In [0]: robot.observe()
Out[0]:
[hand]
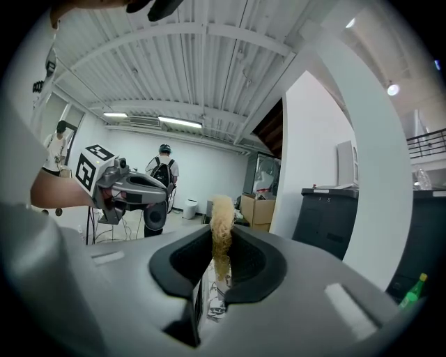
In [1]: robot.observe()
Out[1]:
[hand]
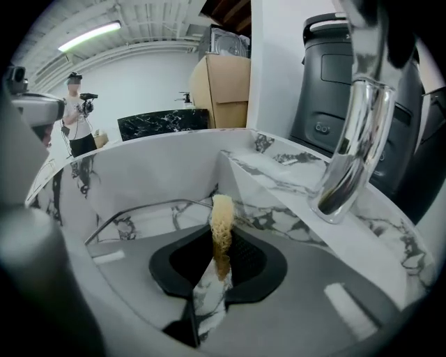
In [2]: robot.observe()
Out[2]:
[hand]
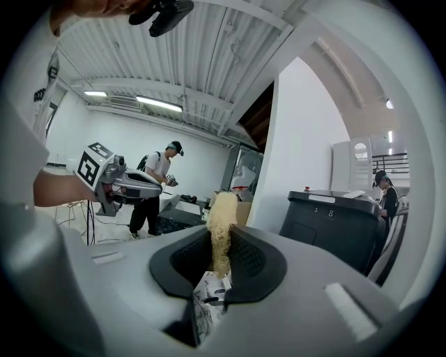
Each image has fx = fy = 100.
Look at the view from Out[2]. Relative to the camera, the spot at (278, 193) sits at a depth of 0.81 metres.
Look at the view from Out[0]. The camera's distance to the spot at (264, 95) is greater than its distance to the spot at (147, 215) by 1.18 metres.
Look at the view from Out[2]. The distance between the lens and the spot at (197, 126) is 3.30 metres.
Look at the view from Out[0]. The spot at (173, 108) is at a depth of 2.14 metres.
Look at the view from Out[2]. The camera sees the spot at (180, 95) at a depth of 1.73 metres.
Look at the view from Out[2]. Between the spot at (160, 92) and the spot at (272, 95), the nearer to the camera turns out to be the spot at (272, 95).
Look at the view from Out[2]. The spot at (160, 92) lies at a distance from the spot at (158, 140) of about 1.53 metres.
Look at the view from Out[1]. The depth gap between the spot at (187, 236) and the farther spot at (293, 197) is 0.03 metres.
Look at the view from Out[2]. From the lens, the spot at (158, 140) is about 3.05 metres away.
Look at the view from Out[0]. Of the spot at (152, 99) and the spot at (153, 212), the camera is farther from the spot at (152, 99).
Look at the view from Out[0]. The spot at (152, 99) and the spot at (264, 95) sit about 2.66 metres from each other.
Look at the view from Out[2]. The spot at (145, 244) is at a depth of 0.05 metres.
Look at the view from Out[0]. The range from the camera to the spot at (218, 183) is 3.69 metres.
